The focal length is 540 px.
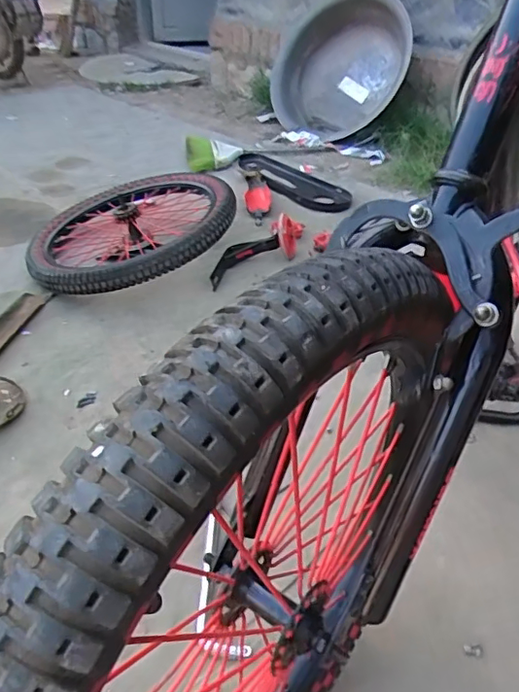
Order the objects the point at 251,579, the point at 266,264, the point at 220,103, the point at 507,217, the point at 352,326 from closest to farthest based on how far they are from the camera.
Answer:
the point at 352,326
the point at 507,217
the point at 251,579
the point at 266,264
the point at 220,103

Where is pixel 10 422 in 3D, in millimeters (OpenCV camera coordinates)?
(-384, 118, 836)

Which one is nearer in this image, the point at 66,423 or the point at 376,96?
the point at 66,423

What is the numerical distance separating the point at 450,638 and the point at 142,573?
22.58 inches

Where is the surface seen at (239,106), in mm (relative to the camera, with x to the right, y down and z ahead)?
(-94, -1127, 2549)

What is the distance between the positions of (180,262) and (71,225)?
0.416 m

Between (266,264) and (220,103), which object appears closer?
(266,264)

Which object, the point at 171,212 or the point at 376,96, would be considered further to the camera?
the point at 376,96

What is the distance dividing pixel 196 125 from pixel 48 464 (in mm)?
1883

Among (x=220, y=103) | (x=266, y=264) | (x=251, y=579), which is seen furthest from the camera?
(x=220, y=103)

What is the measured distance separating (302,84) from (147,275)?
149.8 centimetres

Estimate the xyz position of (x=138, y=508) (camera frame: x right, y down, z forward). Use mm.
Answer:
(-38, 52, 172)

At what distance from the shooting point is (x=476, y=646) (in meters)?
0.607

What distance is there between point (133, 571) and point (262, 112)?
8.647ft

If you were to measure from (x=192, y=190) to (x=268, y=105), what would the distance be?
1.383 m

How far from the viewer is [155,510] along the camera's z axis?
6.83 inches

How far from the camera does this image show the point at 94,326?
1.088 m

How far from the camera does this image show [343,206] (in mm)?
1581

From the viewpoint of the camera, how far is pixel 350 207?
1597 millimetres

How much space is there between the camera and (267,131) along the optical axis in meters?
2.268

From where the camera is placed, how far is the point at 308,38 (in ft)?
6.973

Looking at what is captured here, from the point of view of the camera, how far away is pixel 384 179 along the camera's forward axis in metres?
1.810

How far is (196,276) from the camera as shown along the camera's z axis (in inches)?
49.19
